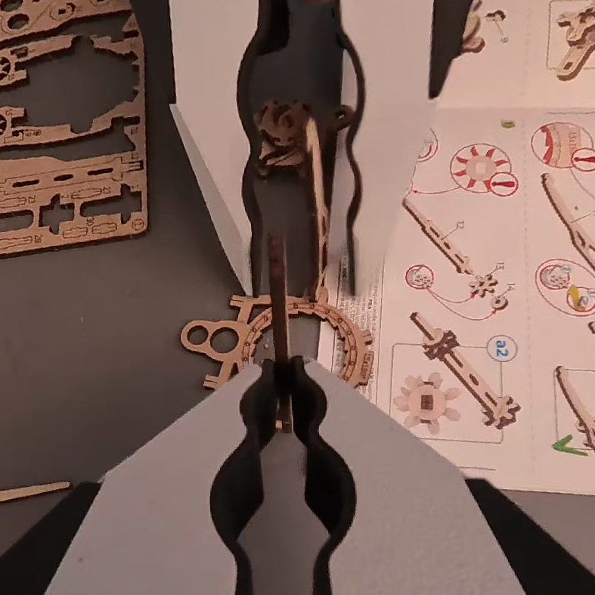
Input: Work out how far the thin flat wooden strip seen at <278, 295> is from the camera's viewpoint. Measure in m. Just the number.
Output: 0.142
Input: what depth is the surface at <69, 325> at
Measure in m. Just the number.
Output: 0.226
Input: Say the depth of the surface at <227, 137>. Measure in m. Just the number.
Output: 0.193
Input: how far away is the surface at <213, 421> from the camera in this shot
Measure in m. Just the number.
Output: 0.108
